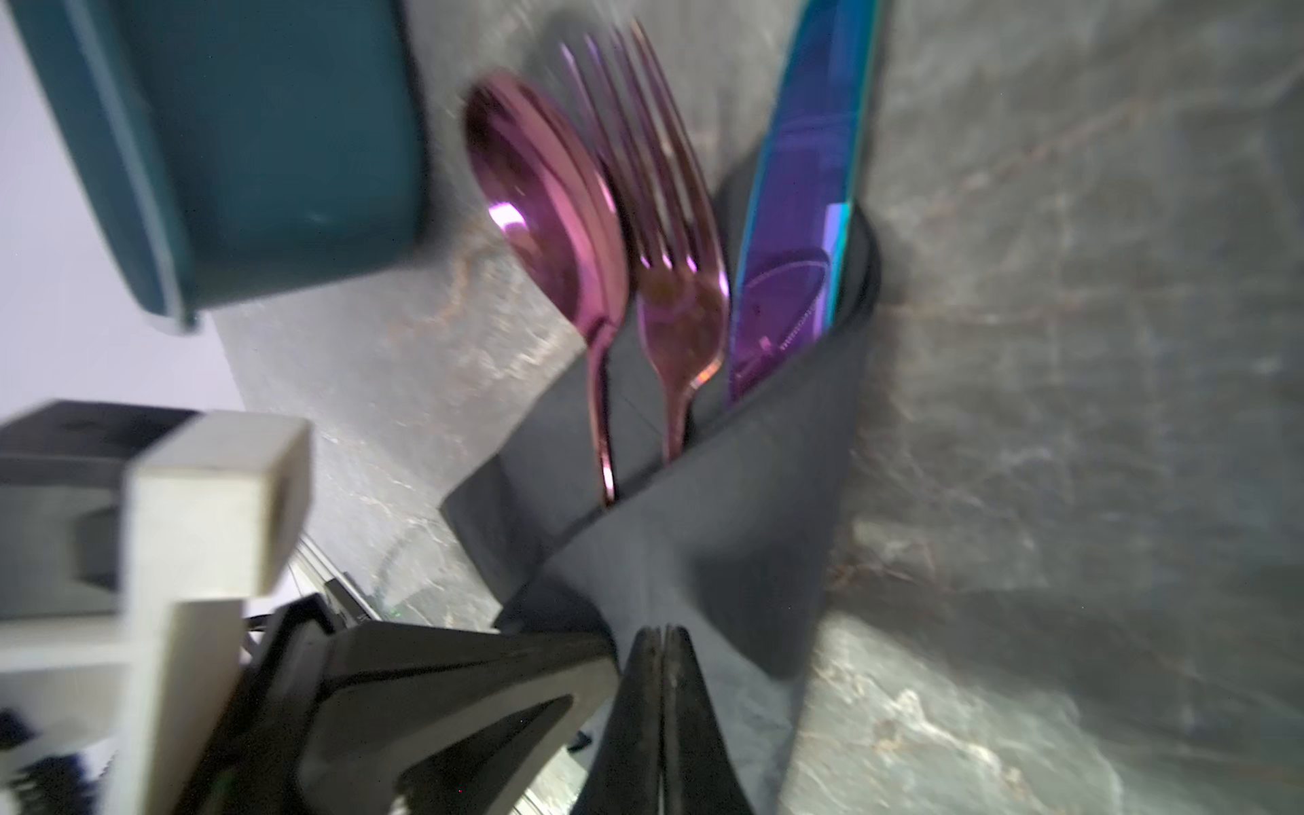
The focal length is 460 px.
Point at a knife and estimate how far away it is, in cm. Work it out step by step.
Position in the image: (803, 191)
Endpoints: (752, 191), (851, 207)
Size in pixels = √((851 - 752)² + (207 - 191)²) = 100 px
Physical size ≈ 1.6 cm
Distance = focal length · physical size / size in pixels = 460 · 1.6 / 100 = 7.4 cm
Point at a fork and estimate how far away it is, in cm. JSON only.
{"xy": [676, 259], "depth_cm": 9.4}
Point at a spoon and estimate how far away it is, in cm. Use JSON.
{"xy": [536, 171], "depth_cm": 9.5}
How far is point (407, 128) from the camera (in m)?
0.13
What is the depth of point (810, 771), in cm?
11.6
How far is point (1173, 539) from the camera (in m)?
0.06
